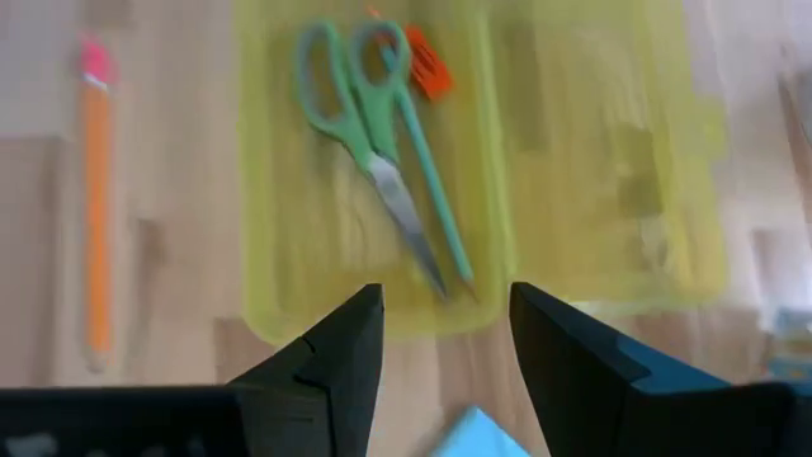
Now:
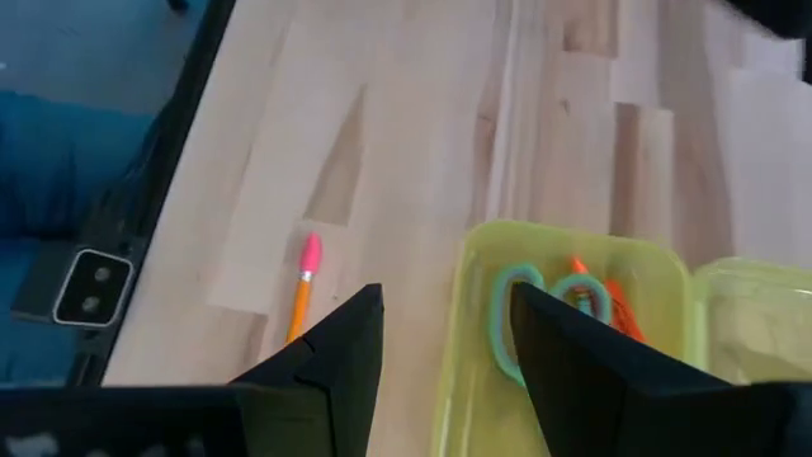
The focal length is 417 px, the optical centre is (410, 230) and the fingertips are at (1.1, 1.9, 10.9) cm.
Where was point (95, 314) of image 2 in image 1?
out of view
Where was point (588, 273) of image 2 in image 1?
[385, 21]
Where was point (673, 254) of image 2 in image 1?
out of view
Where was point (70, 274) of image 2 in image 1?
out of view
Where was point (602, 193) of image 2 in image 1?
out of view
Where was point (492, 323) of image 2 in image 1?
[297, 87]
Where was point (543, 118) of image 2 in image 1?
out of view
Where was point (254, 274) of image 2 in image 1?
[35, 93]
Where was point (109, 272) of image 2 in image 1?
out of view
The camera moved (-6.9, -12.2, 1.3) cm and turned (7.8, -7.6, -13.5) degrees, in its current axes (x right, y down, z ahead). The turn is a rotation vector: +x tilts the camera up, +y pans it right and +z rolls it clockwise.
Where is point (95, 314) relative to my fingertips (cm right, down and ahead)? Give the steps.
Same point in image 1: out of view, so can't triangulate
Depth by eye: about 23.8 cm
Right of the camera: about -18.2 cm
Down from the camera: about 4.8 cm
From the fingertips = (right, down, depth) - fingertips = (-18.2, 4.8, 23.8) - (1.1, 1.9, 10.9) = (-19.3, 2.9, 12.9) cm
Between the fingers? no
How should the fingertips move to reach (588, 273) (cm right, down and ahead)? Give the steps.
Same point in image 1: (385, 21)
Lens distortion: small
Corrected for the turn = (385, 21) rotated by (-7.8, 7.6, 13.5) degrees = (481, 92)
Parallax in y = 92 - 273 = -181 px
Pixels from centre = 92 - 230 = -138 px
Depth = (focal length * move down - pixels from centre * move ahead) / parallax = (417 * (-12.2) - (-138) * 1.3) / (-181) = (-5087.4 - (-179.4)) / (-181) = -4908 / (-181) = 27.1 cm
Right of the camera = (x - centre x) * depth / focal length = (588 - 410) * 27.1 / 417 = 11.6 cm
Down from the camera = (y - centre y) * depth / focal length = (273 - 230) * 27.1 / 417 = 2.8 cm
From the fingertips = (right, down, depth) - fingertips = (11.6, 2.8, 27.1) - (1.1, 1.9, 10.9) = (10.5, 0.9, 16.2) cm
Between the fingers? no
